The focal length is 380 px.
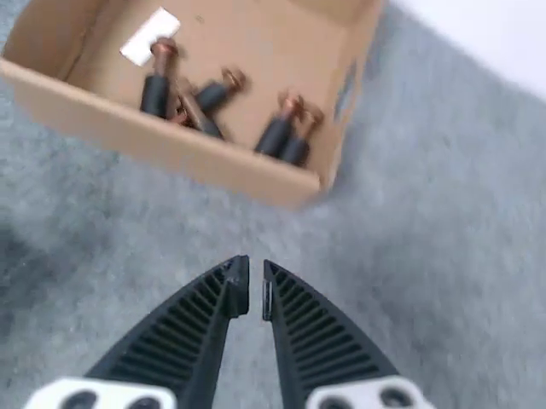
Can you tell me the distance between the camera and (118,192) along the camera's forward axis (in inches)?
10.27

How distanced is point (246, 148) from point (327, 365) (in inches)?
8.57

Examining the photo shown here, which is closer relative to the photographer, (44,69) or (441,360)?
(44,69)

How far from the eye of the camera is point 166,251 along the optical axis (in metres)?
0.258

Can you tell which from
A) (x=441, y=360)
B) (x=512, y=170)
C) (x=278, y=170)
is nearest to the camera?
(x=278, y=170)

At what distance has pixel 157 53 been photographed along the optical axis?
276 mm

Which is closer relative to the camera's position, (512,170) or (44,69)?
(44,69)

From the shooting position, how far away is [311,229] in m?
0.283

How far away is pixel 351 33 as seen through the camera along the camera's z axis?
0.321 m

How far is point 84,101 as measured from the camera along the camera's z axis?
206mm

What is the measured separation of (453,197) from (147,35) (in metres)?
0.271

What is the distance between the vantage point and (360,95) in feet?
1.057

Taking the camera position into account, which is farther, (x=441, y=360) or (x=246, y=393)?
(x=441, y=360)

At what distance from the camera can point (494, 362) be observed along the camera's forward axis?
0.941 ft

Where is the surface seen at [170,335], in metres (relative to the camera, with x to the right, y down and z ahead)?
(-0.027, 0.031, 0.093)

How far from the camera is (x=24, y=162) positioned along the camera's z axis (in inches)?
9.95

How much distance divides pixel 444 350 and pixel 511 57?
263mm

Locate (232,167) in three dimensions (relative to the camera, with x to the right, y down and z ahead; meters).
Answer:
(-0.030, -0.022, 0.232)

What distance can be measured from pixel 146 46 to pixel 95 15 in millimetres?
41

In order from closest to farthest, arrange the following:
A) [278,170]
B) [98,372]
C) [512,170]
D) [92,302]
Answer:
1. [98,372]
2. [278,170]
3. [92,302]
4. [512,170]

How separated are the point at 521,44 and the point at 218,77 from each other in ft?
0.859

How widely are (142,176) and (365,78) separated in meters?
0.198

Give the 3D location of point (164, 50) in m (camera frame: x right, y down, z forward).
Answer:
(-0.084, -0.110, 0.276)
